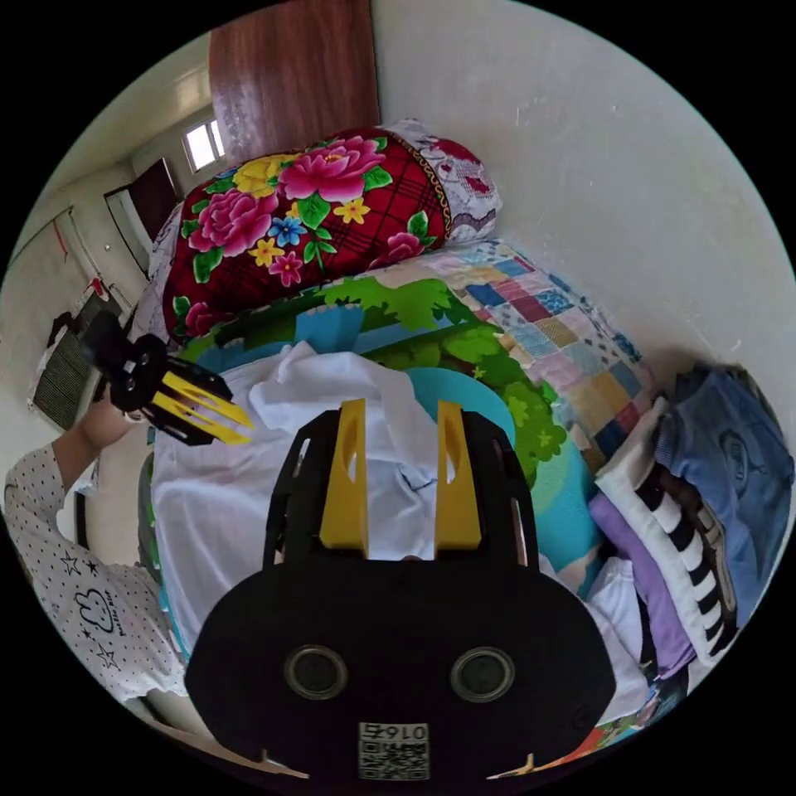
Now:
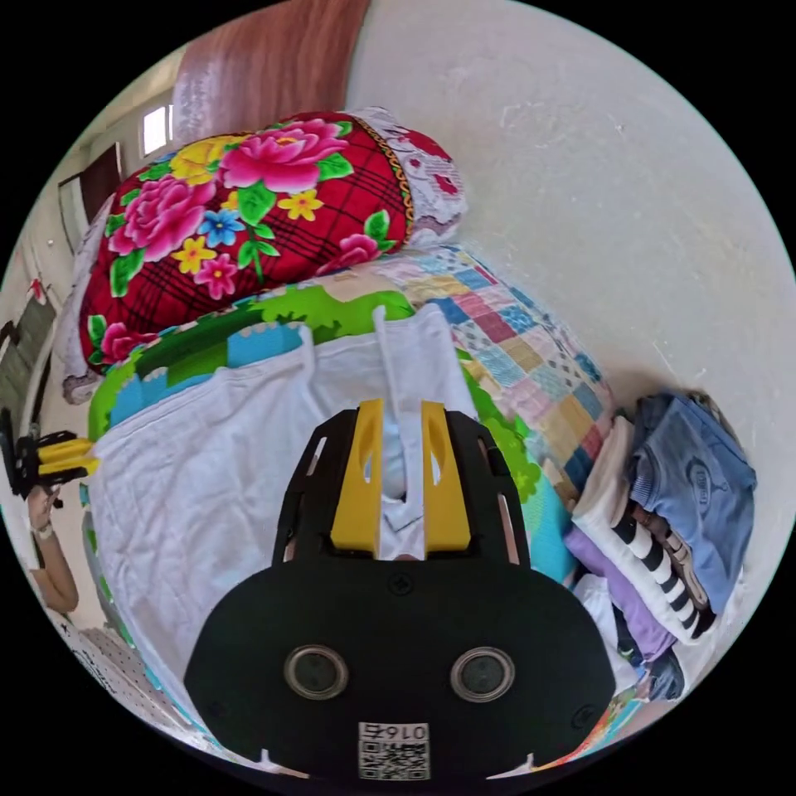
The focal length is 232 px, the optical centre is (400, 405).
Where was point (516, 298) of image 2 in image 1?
[553, 283]
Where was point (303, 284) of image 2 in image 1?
[358, 276]
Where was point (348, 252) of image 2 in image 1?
[395, 248]
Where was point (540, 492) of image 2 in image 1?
[564, 454]
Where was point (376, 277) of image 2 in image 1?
[420, 268]
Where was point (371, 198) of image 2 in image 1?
[410, 202]
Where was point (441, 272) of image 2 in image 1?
[481, 263]
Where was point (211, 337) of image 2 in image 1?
[282, 316]
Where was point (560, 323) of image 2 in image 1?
[597, 305]
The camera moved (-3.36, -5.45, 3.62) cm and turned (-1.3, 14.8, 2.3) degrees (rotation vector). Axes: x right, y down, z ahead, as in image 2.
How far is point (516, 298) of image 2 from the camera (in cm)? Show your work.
In image 1: (553, 283)
Lens distortion: too large to triangulate
Depth ≈ 40.7 cm
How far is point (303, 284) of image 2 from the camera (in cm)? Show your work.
In image 1: (358, 276)
Lens distortion: too large to triangulate
Depth ≈ 31.5 cm
